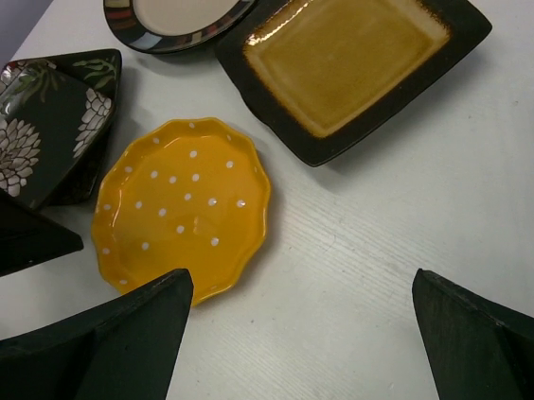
Q: If I flick the yellow plate seen at x=184, y=198 sideways toward whichever left-or-right border of the image is farthest, does it go right or left?
A: Right
Q: Poking the yellow plate seen at x=184, y=198 so it moves away from the image's vertical centre line: right or left side?
A: Right
